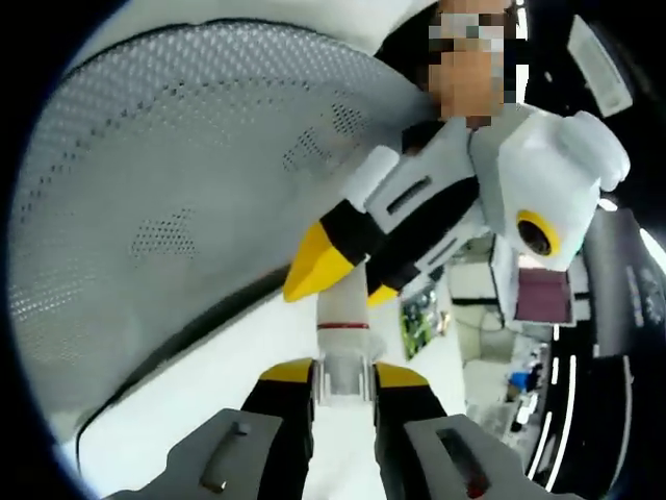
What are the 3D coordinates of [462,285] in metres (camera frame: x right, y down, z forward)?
(1.099, 0.237, 1.887)

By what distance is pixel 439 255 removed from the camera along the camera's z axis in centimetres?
14.0

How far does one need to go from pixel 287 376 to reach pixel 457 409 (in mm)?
823

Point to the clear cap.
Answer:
[343, 376]

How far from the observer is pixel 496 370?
2.030 metres

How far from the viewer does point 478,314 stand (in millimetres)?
2908

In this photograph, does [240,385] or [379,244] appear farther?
[240,385]

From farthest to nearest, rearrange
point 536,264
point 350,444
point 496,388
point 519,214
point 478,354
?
point 478,354
point 496,388
point 536,264
point 350,444
point 519,214

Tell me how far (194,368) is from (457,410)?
825 mm

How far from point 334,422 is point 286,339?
0.499ft

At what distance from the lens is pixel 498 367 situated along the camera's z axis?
2062 millimetres

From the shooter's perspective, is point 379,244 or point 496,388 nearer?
point 379,244

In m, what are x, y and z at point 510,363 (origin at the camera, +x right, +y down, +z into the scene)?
(2.185, 1.363, 2.112)

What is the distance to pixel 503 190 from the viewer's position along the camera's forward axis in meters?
0.078

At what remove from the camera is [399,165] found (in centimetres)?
8.6

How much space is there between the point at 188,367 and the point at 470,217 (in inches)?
10.20

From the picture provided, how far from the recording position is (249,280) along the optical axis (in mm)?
222

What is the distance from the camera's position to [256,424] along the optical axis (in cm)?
4.8
